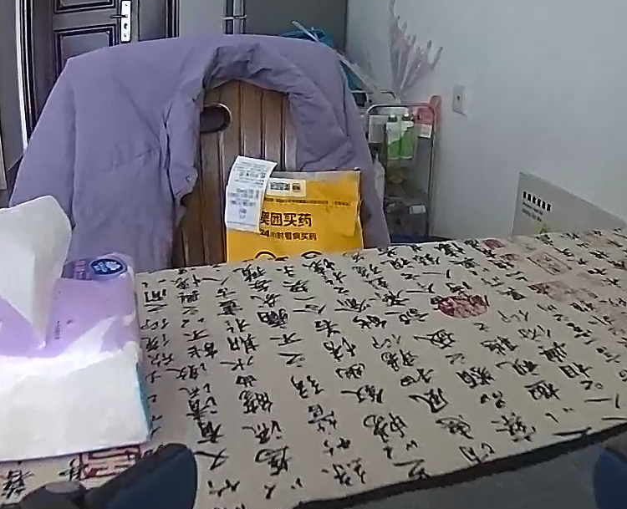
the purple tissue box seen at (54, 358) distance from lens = 287 mm
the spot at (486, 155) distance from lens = 1709 mm
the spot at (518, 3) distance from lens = 1457 mm
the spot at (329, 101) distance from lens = 899 mm
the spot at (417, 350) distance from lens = 409 mm
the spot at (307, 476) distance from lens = 295 mm
